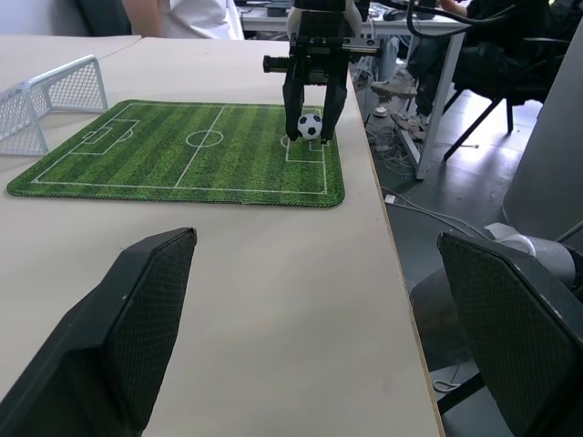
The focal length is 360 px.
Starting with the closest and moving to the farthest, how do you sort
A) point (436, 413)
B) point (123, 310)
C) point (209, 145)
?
point (123, 310) → point (436, 413) → point (209, 145)

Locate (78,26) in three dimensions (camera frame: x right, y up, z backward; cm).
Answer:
(-55.6, 50.8, -92.7)

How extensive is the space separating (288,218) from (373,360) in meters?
0.103

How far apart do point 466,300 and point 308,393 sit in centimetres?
7.7

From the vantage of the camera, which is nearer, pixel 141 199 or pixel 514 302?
pixel 514 302

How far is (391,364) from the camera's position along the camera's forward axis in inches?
5.82

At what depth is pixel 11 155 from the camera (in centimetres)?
28.9

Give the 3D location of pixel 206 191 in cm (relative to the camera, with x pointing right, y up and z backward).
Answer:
(-5.7, 1.9, -24.4)

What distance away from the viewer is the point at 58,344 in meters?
0.056

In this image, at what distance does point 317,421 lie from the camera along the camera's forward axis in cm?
12.9

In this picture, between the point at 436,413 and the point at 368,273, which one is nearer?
the point at 436,413

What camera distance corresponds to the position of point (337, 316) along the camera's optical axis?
16.7 cm

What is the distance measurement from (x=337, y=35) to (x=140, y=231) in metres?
0.206

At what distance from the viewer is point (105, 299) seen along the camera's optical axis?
6.3 cm

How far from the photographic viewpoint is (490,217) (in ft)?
4.506

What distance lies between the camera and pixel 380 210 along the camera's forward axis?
23.3cm

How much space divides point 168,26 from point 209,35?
144 mm

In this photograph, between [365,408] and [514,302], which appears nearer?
[514,302]

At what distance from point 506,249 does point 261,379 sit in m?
0.102

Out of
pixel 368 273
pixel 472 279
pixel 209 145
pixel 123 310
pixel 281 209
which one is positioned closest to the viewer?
pixel 123 310

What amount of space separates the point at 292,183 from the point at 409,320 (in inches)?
4.98

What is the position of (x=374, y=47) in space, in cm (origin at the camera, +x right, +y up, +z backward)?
(6.6, 13.6, -28.2)

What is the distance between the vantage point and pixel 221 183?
25.3cm
